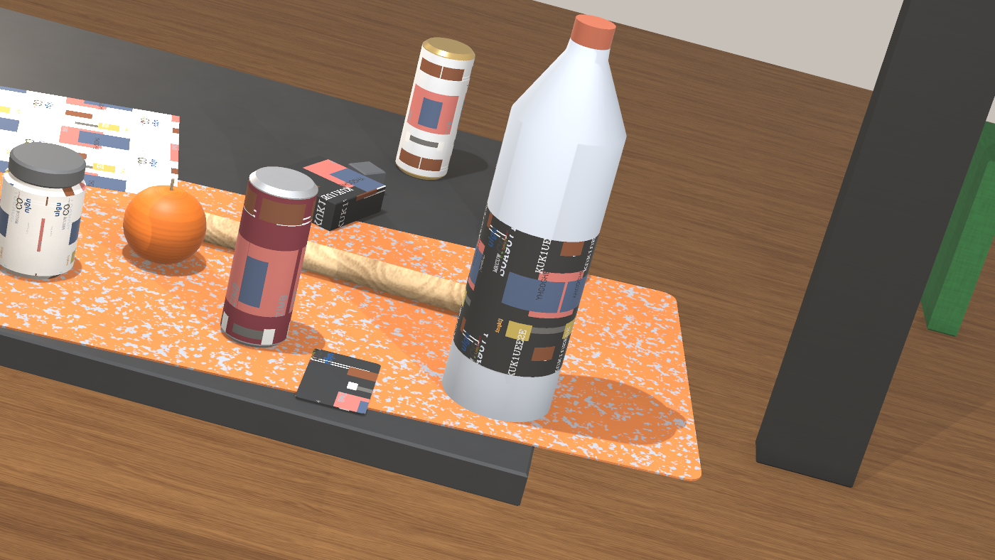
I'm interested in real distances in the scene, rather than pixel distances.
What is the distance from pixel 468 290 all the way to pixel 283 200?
0.16m

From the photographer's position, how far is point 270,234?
55.47 inches

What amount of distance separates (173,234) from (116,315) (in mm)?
98

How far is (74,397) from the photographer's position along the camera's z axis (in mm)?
3102

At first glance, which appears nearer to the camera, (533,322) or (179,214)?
(533,322)

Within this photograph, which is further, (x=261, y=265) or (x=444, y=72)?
(x=444, y=72)

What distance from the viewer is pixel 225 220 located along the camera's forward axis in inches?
62.72

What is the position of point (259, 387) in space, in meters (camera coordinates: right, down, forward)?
(-0.178, 0.080, 1.399)

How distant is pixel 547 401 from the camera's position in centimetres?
145.6

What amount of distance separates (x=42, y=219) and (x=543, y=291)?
1.283ft

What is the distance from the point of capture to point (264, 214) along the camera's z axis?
140.4 centimetres

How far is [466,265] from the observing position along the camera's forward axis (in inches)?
66.64

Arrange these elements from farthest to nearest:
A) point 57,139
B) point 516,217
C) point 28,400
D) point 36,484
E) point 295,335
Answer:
1. point 28,400
2. point 36,484
3. point 57,139
4. point 295,335
5. point 516,217

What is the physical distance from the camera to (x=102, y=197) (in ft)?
5.38

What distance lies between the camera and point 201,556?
277.4 cm

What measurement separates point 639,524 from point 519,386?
1.78 m

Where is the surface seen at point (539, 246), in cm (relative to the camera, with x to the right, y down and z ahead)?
(3.1, -2.5, 137.9)
